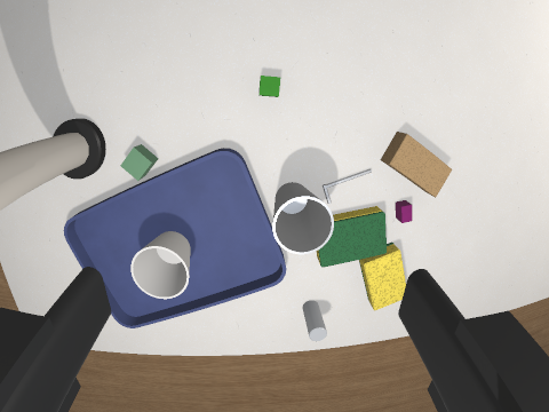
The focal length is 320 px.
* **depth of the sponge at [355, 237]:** 45.3 cm.
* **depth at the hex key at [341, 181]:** 45.4 cm.
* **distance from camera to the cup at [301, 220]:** 44.1 cm.
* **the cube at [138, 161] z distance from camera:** 39.7 cm.
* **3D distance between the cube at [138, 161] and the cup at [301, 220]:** 23.3 cm.
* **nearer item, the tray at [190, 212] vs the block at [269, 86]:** The block.
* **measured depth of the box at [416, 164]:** 42.2 cm.
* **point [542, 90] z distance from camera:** 43.2 cm.
